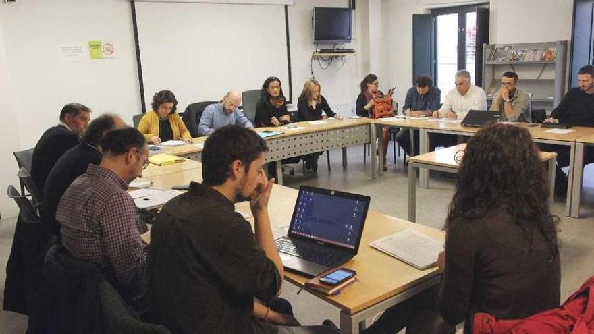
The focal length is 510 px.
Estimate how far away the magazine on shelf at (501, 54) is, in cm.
706.8
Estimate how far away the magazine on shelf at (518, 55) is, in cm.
688.9
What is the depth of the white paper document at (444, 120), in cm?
530.9
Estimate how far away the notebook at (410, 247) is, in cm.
191.0
